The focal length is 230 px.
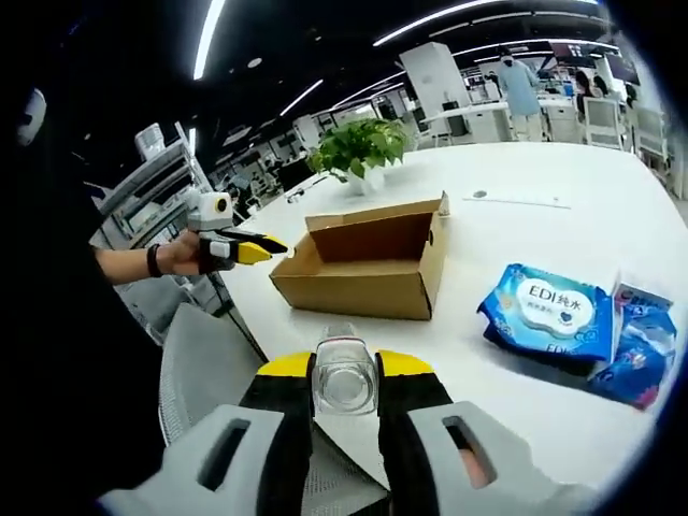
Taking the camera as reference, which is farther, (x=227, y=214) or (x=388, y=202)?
(x=388, y=202)

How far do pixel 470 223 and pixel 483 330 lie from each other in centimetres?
26.5

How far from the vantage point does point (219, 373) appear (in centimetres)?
28.7

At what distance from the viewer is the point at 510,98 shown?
4.855ft

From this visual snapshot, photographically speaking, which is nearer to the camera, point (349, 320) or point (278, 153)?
point (349, 320)

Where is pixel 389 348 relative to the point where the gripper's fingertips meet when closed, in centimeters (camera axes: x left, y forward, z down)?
(-4.9, 15.6, 7.2)

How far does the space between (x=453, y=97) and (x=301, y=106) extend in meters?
3.58

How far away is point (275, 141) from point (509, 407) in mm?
5901

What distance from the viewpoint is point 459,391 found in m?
0.19

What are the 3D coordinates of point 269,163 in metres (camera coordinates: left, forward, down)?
(1.866, 5.077, -2.241)

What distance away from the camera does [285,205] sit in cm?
136.9

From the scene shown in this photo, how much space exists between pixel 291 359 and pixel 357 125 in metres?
0.78

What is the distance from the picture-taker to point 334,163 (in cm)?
75.8

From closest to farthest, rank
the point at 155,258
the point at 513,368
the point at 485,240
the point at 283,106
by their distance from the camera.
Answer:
the point at 513,368 → the point at 155,258 → the point at 485,240 → the point at 283,106

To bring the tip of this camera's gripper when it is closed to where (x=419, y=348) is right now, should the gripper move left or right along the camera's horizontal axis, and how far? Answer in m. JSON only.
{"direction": "right", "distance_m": 0.085}

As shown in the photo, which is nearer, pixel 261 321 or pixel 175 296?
pixel 261 321

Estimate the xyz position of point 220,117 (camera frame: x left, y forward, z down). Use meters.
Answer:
(2.495, 3.455, -2.758)

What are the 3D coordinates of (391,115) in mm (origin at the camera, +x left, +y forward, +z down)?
(-1160, 4773, -3440)

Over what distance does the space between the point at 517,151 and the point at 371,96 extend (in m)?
5.23

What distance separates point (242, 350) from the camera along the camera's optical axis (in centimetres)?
38.4

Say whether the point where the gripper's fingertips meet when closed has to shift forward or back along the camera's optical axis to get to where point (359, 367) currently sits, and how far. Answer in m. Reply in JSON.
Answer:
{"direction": "back", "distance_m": 0.041}

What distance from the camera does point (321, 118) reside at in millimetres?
4855

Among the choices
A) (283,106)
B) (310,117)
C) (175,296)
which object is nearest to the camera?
(175,296)

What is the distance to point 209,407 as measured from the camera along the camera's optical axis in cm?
20.1

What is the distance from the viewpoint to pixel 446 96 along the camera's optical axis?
3.75 m

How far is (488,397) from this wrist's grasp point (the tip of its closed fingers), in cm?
17.4

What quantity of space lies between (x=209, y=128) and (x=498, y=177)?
5.01 meters
